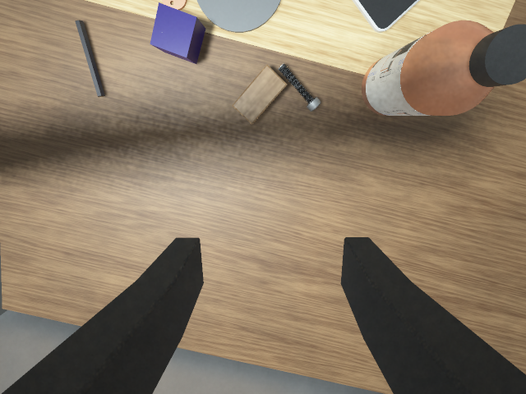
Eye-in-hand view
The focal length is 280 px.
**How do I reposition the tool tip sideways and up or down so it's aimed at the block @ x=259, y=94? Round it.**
left by 0.01 meters / up by 0.07 meters

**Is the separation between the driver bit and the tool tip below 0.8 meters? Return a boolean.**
true

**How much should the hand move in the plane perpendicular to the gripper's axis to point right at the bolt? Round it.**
right by 0.03 meters / up by 0.08 meters

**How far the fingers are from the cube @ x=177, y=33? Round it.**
0.27 meters

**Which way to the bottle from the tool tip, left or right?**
right

